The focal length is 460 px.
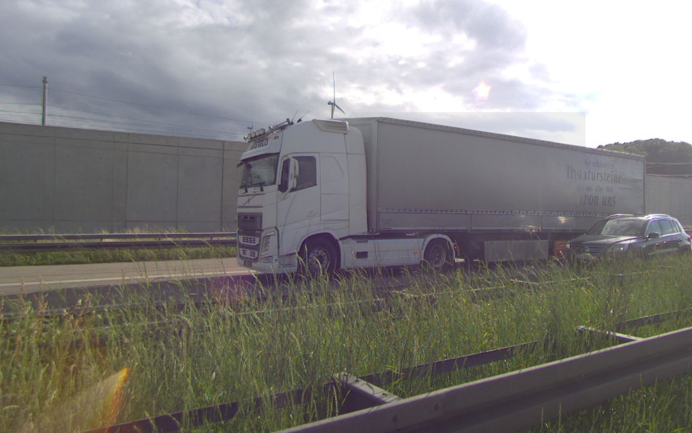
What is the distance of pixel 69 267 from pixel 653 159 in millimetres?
22196

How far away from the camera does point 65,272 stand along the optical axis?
37.7 feet

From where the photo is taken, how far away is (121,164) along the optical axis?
21843mm

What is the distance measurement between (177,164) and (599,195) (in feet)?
62.8

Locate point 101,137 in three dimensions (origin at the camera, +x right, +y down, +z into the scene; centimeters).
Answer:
(-1162, -358, 2137)

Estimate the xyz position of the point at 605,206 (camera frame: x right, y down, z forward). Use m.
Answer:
(9.91, -0.39, 17.58)

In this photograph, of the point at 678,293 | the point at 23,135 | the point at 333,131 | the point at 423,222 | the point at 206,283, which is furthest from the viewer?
the point at 23,135

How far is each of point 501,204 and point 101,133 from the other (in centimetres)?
1822

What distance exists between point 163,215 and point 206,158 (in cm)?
358

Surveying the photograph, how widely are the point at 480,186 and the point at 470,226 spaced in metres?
1.22

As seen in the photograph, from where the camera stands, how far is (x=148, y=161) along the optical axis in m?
22.5

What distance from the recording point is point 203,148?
23.9 m

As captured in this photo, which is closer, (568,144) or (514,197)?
(514,197)

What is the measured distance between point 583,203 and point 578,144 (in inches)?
81.1

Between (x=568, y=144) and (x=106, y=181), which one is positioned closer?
(x=568, y=144)

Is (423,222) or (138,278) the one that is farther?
(423,222)

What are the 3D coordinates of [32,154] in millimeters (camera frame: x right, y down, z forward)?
(-13911, -2644, 19893)

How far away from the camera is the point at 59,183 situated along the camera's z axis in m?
20.5

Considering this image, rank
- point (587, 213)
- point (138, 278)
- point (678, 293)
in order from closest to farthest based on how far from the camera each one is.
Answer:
point (678, 293) → point (138, 278) → point (587, 213)

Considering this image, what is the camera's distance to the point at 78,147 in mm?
20867

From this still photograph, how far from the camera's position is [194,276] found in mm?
10989

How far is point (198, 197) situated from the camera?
2384 centimetres

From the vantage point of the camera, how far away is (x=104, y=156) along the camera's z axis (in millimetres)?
21437
